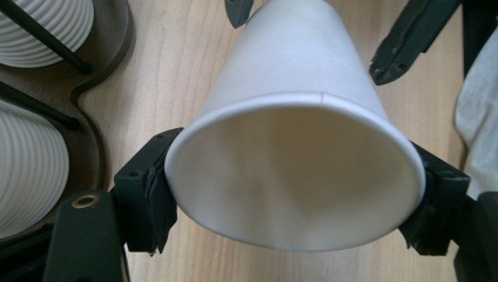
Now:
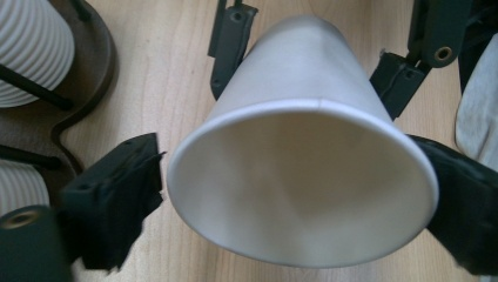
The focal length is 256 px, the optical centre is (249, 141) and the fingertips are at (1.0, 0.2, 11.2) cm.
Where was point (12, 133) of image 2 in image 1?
[33, 92]
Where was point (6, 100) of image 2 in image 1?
[30, 59]
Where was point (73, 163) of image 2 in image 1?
[91, 126]
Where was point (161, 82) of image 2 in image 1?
[176, 53]
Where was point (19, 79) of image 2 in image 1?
[47, 36]
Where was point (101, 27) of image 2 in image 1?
out of view
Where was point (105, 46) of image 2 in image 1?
[123, 14]
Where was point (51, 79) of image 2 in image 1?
[73, 40]
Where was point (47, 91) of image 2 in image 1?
[70, 52]
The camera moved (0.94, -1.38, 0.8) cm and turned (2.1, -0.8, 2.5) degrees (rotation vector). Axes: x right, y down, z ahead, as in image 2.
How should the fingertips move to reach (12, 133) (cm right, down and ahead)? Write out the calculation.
Same point in image 1: (33, 92)
Lens distortion: small
Without the rotation = (33, 92) rotated by (-2.1, 0.8, -2.5) degrees = (39, 111)
Shift in x = 39 - 12 = 27 px
Pixels from centre = 39 - 249 = -210 px
Depth = (focal length · move right - pixels from centre · move ahead) / shift = (256 · 0.94 - (-210) · 0.8) / 27 = (240.64 - (-168)) / 27 = 408.64 / 27 = 15.1 cm
Right of the camera = (x - centre x) · depth / focal length = (12 - 249) · 15.1 / 256 = -14.0 cm
Down from the camera = (y - centre y) · depth / focal length = (133 - 141) · 15.1 / 256 = -0.5 cm
From the fingertips = (right, down, depth) - fingertips = (-14.0, -0.5, 15.1) - (1.0, 0.2, 11.2) = (-15.0, -0.7, 3.9) cm
Between the fingers? no
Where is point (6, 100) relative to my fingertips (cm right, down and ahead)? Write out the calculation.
Same point in image 1: (30, 59)
Lens distortion: small
Without the rotation = (30, 59) rotated by (-2.1, 0.8, -2.5) degrees = (35, 79)
Shift in x = 35 - 6 = 29 px
Pixels from centre = 35 - 249 = -214 px
Depth = (focal length · move right - pixels from centre · move ahead) / shift = (256 · 0.94 - (-214) · 0.8) / 29 = (240.64 - (-171.2)) / 29 = 411.84 / 29 = 14.2 cm
Right of the camera = (x - centre x) · depth / focal length = (6 - 249) · 14.2 / 256 = -13.5 cm
Down from the camera = (y - centre y) · depth / focal length = (100 - 141) · 14.2 / 256 = -2.3 cm
From the fingertips = (right, down, depth) - fingertips = (-13.5, -2.3, 14.2) - (1.0, 0.2, 11.2) = (-14.5, -2.5, 3.0) cm
Between the fingers? no
